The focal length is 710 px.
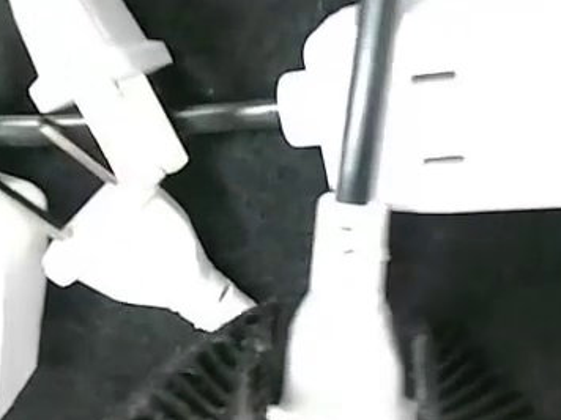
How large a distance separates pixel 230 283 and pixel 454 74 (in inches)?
2.60

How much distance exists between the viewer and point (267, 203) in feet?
0.448

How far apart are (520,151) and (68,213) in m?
0.090

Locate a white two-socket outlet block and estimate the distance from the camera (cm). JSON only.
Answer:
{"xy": [525, 82], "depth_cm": 9.8}

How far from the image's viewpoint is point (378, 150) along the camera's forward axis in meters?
0.106

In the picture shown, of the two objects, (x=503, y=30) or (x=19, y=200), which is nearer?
(x=503, y=30)

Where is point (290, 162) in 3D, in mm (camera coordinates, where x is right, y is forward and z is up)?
(2, 132, 9)

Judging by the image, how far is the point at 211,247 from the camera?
0.471 ft

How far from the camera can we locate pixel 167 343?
155mm

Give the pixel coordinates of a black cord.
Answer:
(341,373)

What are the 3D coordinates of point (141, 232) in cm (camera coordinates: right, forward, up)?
(-2.4, 13.1, -0.4)

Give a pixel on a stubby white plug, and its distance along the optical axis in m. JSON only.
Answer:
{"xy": [147, 255], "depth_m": 0.133}

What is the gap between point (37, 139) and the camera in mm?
136

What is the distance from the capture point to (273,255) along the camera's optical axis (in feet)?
0.464

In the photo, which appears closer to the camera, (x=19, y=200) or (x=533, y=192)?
(x=533, y=192)

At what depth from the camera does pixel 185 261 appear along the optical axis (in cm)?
13.5

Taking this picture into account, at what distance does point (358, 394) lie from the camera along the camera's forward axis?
118 mm

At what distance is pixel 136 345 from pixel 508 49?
101 mm

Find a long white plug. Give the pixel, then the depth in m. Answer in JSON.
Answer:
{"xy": [84, 19], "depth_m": 0.114}

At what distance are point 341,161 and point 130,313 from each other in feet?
0.220
